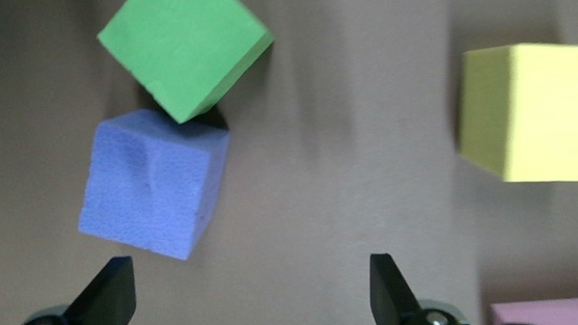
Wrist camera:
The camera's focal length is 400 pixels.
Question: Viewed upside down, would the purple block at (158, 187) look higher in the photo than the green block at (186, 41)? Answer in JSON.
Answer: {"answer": "yes"}

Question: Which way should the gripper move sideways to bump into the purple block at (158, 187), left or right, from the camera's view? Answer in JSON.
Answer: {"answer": "left"}

